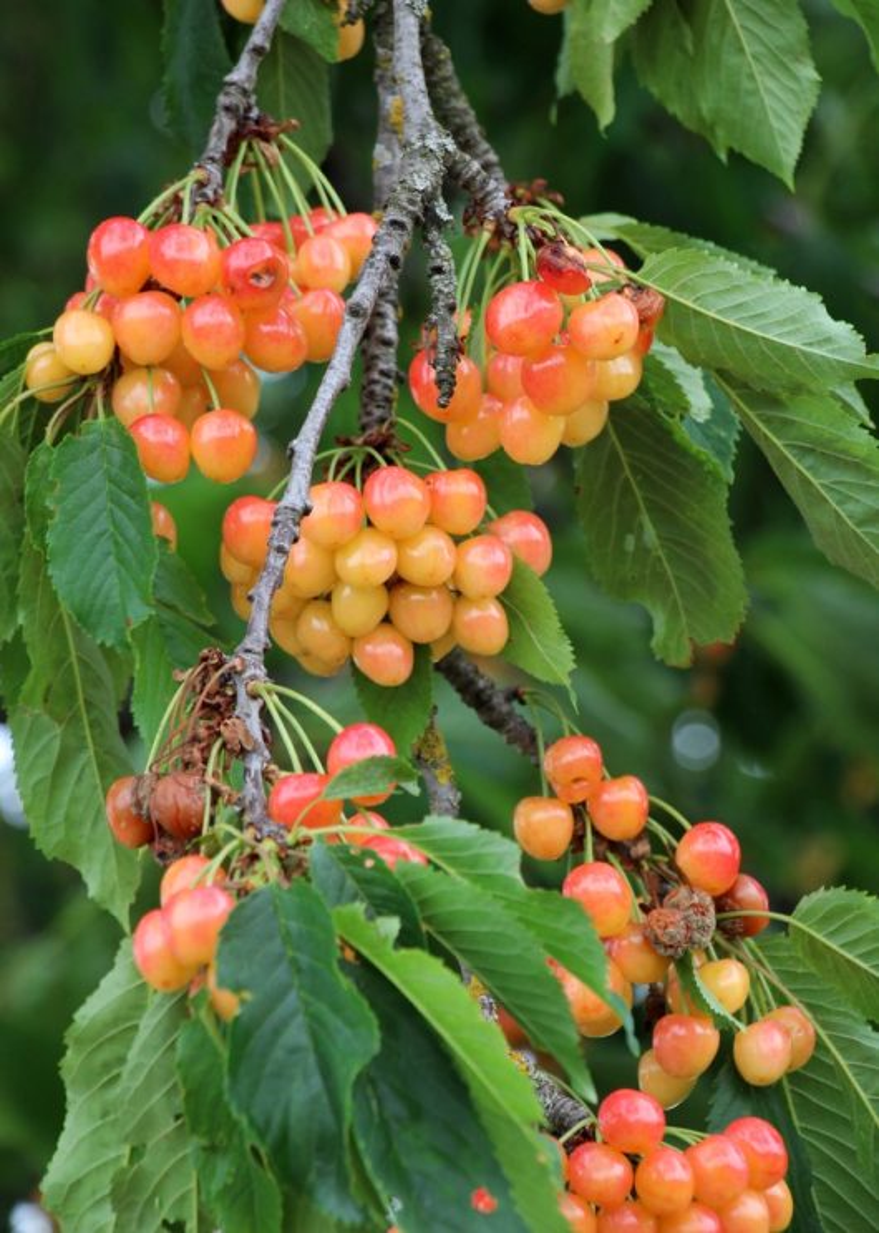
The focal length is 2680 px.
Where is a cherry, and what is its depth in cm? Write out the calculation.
Pixel: (160, 955)
Edges: (143, 916), (174, 991)
Size in the image = sqrt((174 - 143)^2 + (991 - 916)^2) = 81 px
True size: about 1.8 cm
Depth = focal length * true size / size in the image = 2680 * 1.8 / 81 = 59.6 cm
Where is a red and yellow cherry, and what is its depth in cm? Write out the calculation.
Pixel: (523, 317)
Edges: (490, 341), (558, 296)
Size in the image = sqrt((558 - 490)^2 + (341 - 296)^2) = 82 px
True size: about 2.2 cm
Depth = focal length * true size / size in the image = 2680 * 2.2 / 82 = 71.9 cm
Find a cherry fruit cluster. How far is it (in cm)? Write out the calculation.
Pixel: (387, 571)
Edges: (231, 581), (549, 558)
Size in the image = sqrt((549 - 231)^2 + (581 - 558)^2) = 319 px
True size: about 8.8 cm
Depth = focal length * true size / size in the image = 2680 * 8.8 / 319 = 73.9 cm
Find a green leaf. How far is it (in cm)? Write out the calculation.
Pixel: (70, 745)
Edges: (27, 540), (123, 921)
Size in the image = sqrt((123 - 27)^2 + (921 - 540)^2) = 393 px
True size: about 11.2 cm
Depth = focal length * true size / size in the image = 2680 * 11.2 / 393 = 76.4 cm
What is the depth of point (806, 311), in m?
0.734
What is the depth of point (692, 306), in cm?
74.5
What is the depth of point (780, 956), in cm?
77.1
